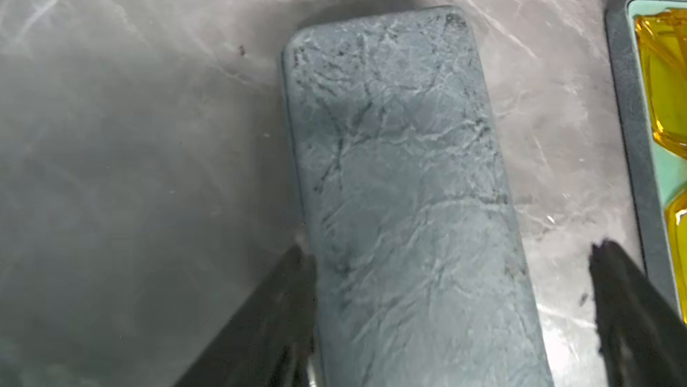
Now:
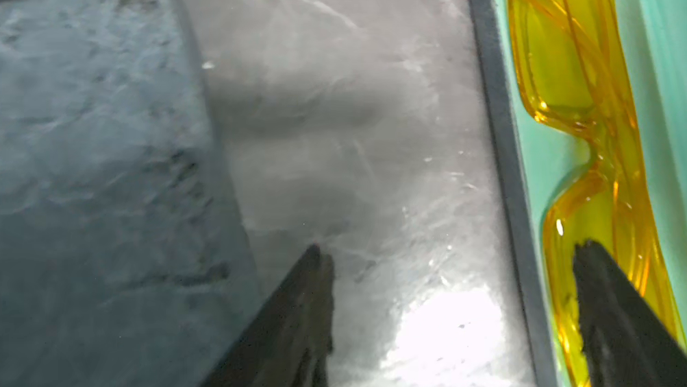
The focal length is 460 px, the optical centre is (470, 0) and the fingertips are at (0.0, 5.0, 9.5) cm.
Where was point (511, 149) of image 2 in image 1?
[645, 158]
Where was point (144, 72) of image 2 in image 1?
[460, 66]
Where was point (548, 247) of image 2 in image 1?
[671, 235]
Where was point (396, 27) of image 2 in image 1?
[560, 59]
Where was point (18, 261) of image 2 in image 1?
[401, 171]
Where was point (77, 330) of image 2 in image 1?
[429, 219]
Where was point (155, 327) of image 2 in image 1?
[470, 226]
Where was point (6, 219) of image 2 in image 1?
[394, 146]
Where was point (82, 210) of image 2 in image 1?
[431, 146]
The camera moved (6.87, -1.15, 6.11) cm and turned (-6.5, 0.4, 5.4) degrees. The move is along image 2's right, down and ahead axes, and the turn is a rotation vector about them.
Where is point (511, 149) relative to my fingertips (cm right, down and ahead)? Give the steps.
Match in image 1: (645, 158)
Lens distortion: small
With the camera's turn undone = (645, 158) rotated by (6.5, -0.4, -5.4) degrees = (647, 85)
Disparity in x = 647 - 511 = 136 px
Pixels from centre = 647 - 470 = 177 px
Depth = (focal length × move right - pixels from centre × move ahead) / disparity = (460 × 6.87 - 177 × 6.11) / 136 = (3160.2 - 1081.47) / 136 = 2078.73 / 136 = 15.3 cm
Right of the camera ≈ 1.4 cm
Down from the camera ≈ 4.6 cm
From the fingertips = (right, down, depth) - fingertips = (1.4, 4.6, 15.3) - (0.0, 5.0, 9.5) = (1.4, -0.4, 5.8) cm
If I closed now, would that point be between the fingertips? no
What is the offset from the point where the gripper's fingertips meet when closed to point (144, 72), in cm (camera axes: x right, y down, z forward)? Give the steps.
Match in image 1: (460, 66)
Lens distortion: small
With the camera's turn undone = (460, 66) rotated by (6.5, -0.4, -5.4) degrees = (461, 14)
Disparity in x = 461 - 144 = 317 px
Pixels from centre = 461 - 470 = -9 px
Depth = (focal length × move right - pixels from centre × move ahead) / disparity = (460 × 6.87 - (-9) × 6.11) / 317 = (3160.2 - (-54.99)) / 317 = 3215.19 / 317 = 10.1 cm
Right of the camera = (x - centre x) × depth / focal length = (144 - 470) × 10.1 / 460 = -7.2 cm
Down from the camera = (y - centre y) × depth / focal length = (72 - 0) × 10.1 / 460 = 1.6 cm
From the fingertips = (right, down, depth) - fingertips = (-7.2, 1.6, 10.1) - (0.0, 5.0, 9.5) = (-7.2, -3.4, 0.6) cm
If I closed now, would that point be between the fingertips? no
